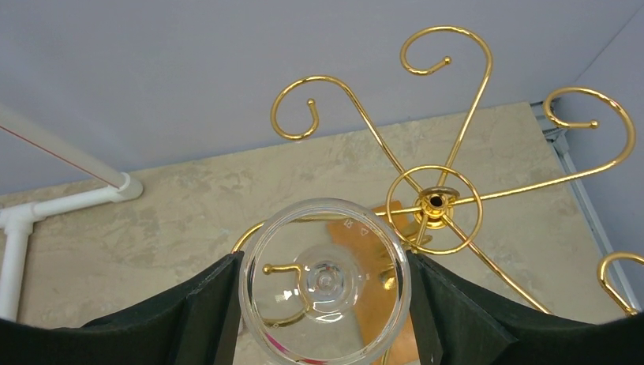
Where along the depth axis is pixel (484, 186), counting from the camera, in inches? 21.1 inches.
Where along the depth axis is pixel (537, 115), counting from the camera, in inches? Pixel (537, 115) sits about 23.3 inches away.
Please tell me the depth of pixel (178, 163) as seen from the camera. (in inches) Somewhere near 24.1 inches.
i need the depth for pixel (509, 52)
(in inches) It's 18.8 inches away.
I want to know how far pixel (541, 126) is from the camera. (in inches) I'd estimate 22.9 inches.
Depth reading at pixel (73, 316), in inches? I'd say 20.6 inches.
